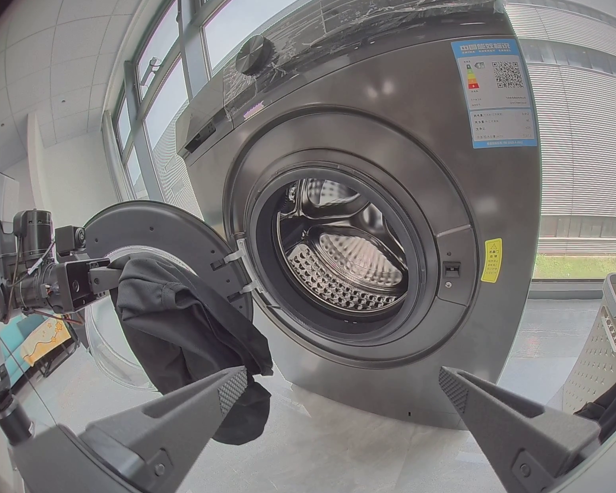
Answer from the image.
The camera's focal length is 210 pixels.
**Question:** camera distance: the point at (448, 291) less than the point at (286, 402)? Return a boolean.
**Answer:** True

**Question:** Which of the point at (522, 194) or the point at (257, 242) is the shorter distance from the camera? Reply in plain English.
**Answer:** Of the point at (522, 194) and the point at (257, 242), the camera is closer to the point at (522, 194).

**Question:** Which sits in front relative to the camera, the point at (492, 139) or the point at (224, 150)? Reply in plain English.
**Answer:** The nearer to the camera, of the point at (492, 139) and the point at (224, 150), is the point at (492, 139).

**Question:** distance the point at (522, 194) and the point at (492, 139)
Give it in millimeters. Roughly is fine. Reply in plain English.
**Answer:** Straight-line distance, the point at (522, 194) to the point at (492, 139): 61 mm.

